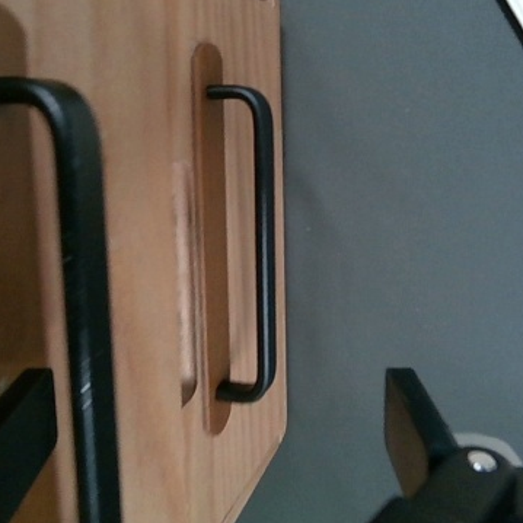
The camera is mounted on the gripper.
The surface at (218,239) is 13.3cm above the work surface.
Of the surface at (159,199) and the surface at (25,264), the surface at (25,264) is higher.
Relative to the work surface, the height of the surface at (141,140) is 20.2cm.
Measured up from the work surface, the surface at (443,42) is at 0.0cm.
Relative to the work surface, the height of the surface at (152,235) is 19.7cm.
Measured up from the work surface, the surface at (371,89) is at 0.0cm.
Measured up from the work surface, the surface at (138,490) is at 22.0cm.
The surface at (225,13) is 10.6cm above the work surface.
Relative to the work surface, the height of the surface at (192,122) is 15.2cm.
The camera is 40.6cm above the work surface.
